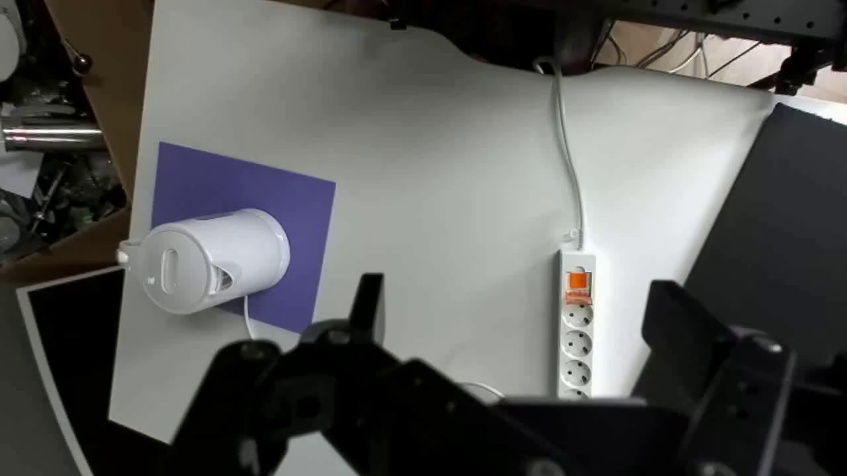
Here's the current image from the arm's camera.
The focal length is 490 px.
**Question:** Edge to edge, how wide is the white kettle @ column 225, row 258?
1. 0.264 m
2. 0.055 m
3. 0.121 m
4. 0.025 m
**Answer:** 3

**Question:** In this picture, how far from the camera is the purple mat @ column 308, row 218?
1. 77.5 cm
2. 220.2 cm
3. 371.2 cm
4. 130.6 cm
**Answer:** 1

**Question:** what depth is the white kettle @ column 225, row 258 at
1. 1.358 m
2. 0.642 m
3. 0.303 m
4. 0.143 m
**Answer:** 2

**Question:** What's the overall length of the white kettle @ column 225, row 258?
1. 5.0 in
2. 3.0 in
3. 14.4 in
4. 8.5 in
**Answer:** 4

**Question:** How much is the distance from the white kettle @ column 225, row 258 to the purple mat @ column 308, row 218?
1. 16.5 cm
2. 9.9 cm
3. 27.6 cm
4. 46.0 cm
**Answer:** 1

